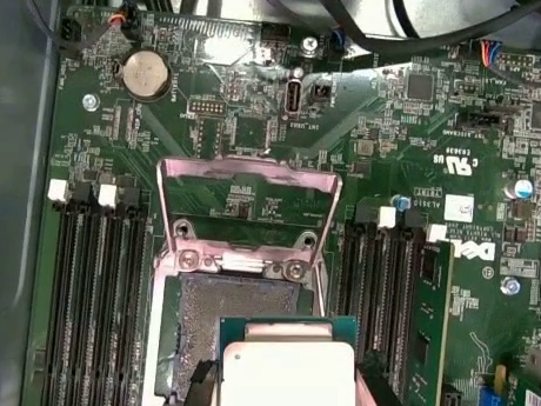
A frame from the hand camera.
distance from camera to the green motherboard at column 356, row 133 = 8 inches
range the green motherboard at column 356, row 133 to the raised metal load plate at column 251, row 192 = 2 inches
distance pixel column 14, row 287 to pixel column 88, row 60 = 4 inches
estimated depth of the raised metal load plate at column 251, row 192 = 8 inches
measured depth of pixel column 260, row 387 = 6 inches
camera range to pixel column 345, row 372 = 6 inches
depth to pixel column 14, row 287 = 8 inches
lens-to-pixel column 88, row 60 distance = 8 inches
